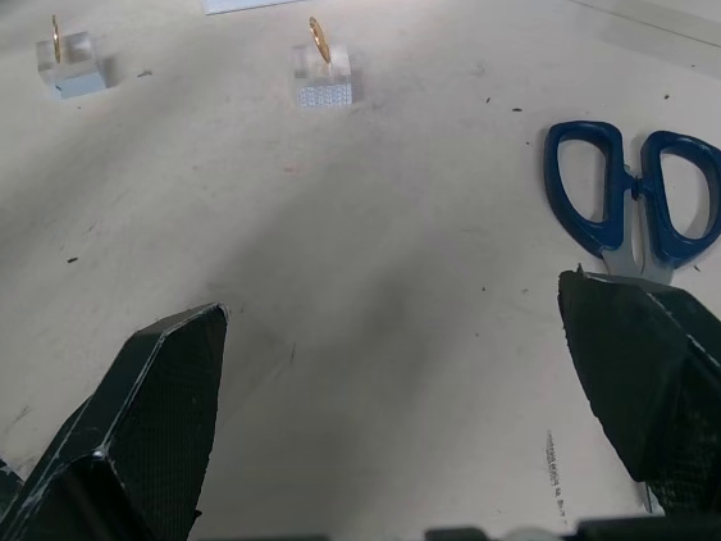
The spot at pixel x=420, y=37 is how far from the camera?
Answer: In this image, the depth of the spot at pixel x=420, y=37 is roughly 307 mm.
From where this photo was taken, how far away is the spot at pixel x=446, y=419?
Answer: The distance between the lens and the spot at pixel x=446, y=419 is 175 mm.
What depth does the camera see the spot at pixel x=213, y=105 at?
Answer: In camera coordinates, the spot at pixel x=213, y=105 has a depth of 263 mm.
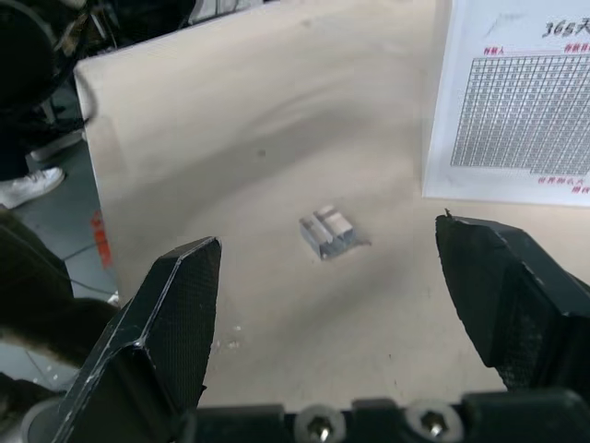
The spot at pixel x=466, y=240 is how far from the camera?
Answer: In this image, the depth of the spot at pixel x=466, y=240 is roughly 84 mm.
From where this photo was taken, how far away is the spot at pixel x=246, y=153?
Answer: The distance between the lens and the spot at pixel x=246, y=153 is 348 mm.
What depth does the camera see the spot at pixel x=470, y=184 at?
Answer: In camera coordinates, the spot at pixel x=470, y=184 has a depth of 264 mm.
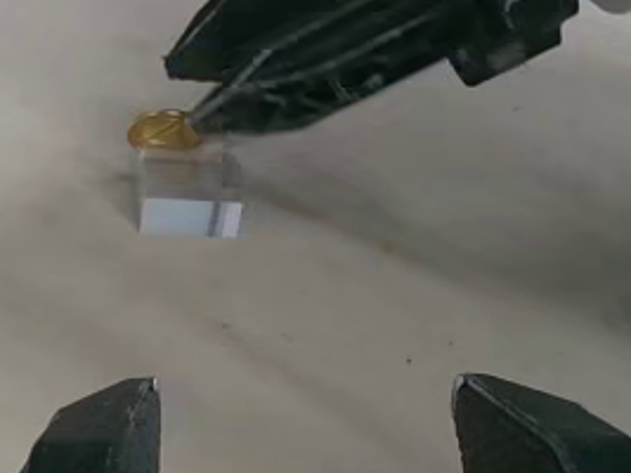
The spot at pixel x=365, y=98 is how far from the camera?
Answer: In this image, the depth of the spot at pixel x=365, y=98 is roughly 242 mm.
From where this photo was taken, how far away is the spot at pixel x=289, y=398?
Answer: The distance between the lens and the spot at pixel x=289, y=398 is 240 mm.
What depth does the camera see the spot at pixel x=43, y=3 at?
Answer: In camera coordinates, the spot at pixel x=43, y=3 has a depth of 365 mm.
